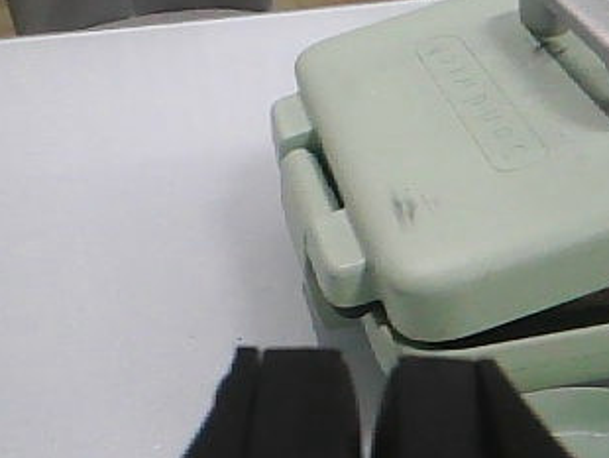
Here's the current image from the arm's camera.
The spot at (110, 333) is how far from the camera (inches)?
20.9 in
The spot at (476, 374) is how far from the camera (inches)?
4.2 in
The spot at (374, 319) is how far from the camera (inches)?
17.1 in
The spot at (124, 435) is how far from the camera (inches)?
18.4 in
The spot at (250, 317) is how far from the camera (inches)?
21.0 in
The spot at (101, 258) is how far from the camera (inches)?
23.3 in
